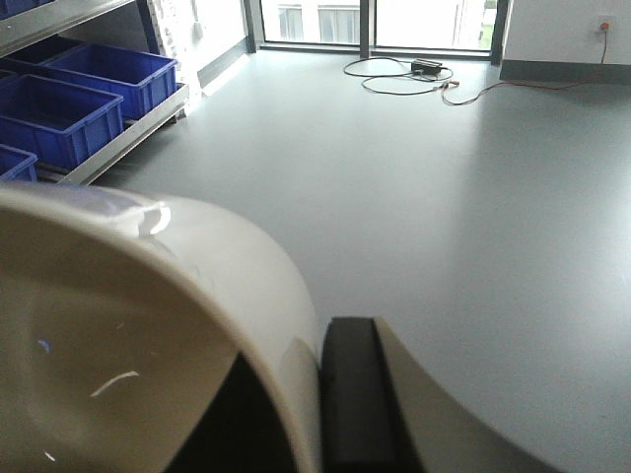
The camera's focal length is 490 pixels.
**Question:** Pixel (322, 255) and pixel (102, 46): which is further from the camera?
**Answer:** pixel (102, 46)

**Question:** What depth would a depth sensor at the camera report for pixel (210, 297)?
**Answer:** 0.09 metres

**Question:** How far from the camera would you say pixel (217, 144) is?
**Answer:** 2.39 metres

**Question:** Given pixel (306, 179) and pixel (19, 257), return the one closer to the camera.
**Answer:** pixel (19, 257)

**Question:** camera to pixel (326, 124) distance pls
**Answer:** 2.48 metres

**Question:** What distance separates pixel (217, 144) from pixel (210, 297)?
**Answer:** 2.38 metres

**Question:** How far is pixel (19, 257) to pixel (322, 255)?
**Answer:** 1.53 metres

